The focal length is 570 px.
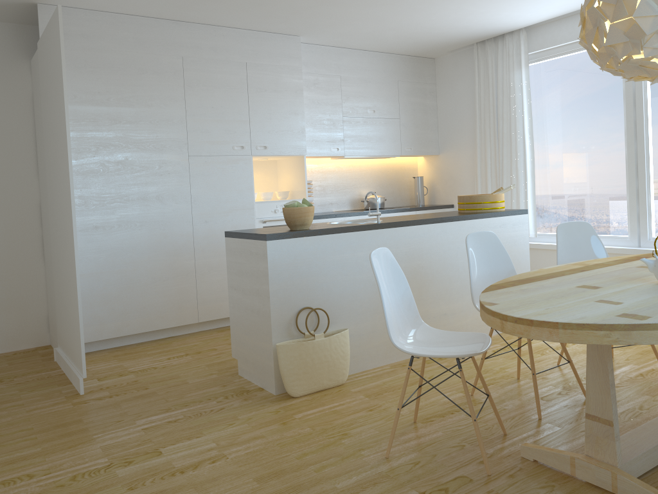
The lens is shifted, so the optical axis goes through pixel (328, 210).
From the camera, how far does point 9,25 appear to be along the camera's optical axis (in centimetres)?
469

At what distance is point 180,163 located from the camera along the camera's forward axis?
4871mm

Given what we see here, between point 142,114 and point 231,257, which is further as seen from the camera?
point 142,114

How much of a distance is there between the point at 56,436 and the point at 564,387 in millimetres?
2752

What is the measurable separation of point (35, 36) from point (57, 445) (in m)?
3.48

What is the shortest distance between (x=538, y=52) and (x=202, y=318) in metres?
4.15

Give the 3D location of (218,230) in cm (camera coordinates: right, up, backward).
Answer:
(-98, -17, -506)

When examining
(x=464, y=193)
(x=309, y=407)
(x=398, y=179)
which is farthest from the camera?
(x=398, y=179)

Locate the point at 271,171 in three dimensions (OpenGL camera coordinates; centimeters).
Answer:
(-61, 42, -601)

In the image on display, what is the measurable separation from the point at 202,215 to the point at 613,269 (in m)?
3.34

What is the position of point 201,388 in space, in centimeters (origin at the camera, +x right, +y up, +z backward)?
(-79, -110, -353)

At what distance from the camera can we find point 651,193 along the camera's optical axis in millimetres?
4910

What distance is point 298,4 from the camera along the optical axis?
461 centimetres

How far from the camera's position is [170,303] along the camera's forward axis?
4822 millimetres

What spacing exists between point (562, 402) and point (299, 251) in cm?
166

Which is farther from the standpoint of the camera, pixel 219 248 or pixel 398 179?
pixel 398 179

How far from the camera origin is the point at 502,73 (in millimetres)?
5946

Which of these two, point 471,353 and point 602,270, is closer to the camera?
point 471,353

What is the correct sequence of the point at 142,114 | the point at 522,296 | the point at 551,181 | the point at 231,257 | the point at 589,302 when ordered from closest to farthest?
the point at 589,302
the point at 522,296
the point at 231,257
the point at 142,114
the point at 551,181

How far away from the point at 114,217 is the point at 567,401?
138 inches

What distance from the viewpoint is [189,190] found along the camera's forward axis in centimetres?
492

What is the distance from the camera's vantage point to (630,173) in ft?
16.5

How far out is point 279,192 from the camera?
5725mm
